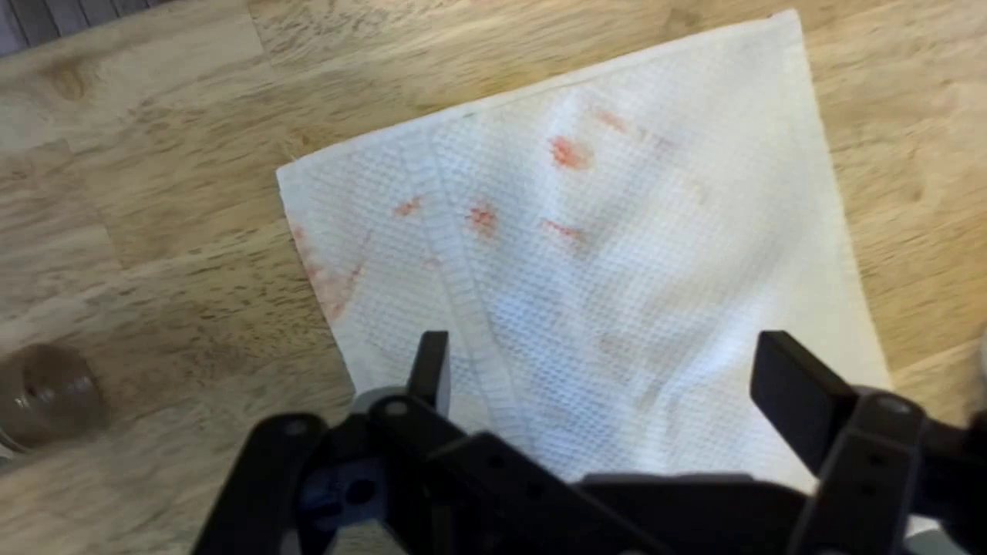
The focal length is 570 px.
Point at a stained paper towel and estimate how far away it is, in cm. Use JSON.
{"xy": [586, 254], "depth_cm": 28.7}
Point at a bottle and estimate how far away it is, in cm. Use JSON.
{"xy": [48, 398], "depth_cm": 23.8}
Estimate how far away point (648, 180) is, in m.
0.288
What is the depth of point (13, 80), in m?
0.259
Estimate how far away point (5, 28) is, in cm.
25.6
